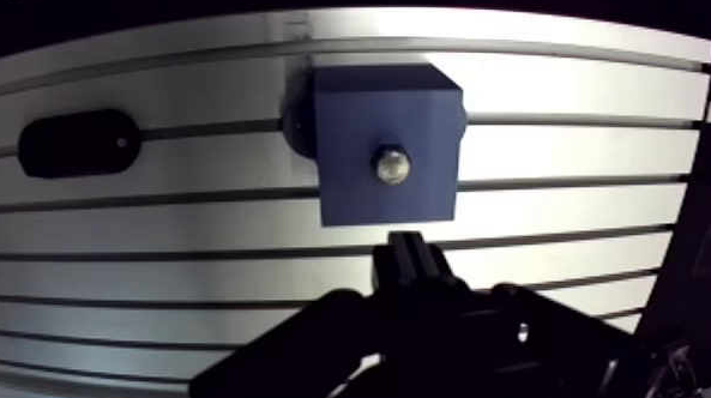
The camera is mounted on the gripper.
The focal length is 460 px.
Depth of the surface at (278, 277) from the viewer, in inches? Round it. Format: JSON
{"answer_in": 14}
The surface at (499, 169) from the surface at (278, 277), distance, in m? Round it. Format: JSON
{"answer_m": 0.18}
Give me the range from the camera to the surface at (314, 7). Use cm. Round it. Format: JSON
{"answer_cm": 26}
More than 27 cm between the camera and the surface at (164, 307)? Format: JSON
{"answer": true}
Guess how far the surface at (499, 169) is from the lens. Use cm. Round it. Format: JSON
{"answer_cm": 32}
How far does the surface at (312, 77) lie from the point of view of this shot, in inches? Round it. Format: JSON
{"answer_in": 11}
